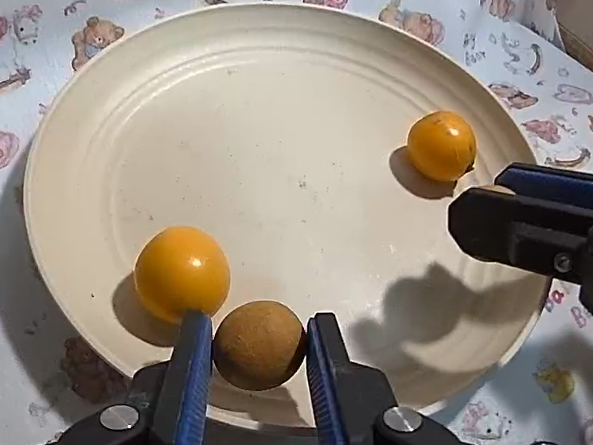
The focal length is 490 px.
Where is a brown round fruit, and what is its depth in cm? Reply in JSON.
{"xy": [260, 345], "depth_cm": 11.3}
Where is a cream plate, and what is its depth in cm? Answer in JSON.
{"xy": [296, 83], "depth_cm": 22.0}
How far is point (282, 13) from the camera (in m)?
0.228
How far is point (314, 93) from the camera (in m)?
0.217
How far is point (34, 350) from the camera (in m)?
0.144
